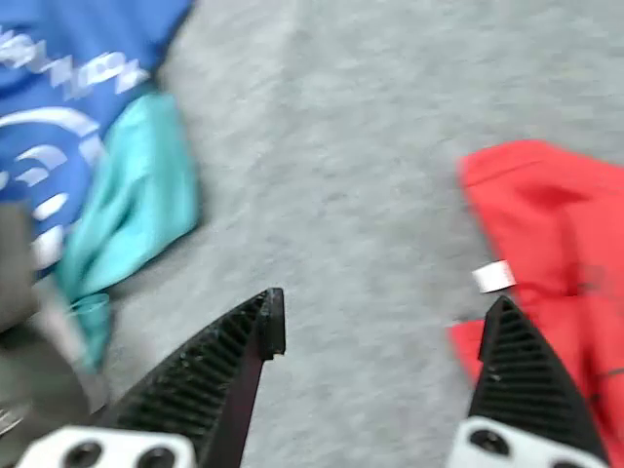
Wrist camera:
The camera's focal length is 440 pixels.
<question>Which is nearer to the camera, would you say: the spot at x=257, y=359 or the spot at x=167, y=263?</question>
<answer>spot at x=257, y=359</answer>
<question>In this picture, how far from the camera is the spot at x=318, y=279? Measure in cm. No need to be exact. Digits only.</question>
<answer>26</answer>
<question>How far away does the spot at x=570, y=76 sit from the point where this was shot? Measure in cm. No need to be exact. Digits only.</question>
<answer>26</answer>
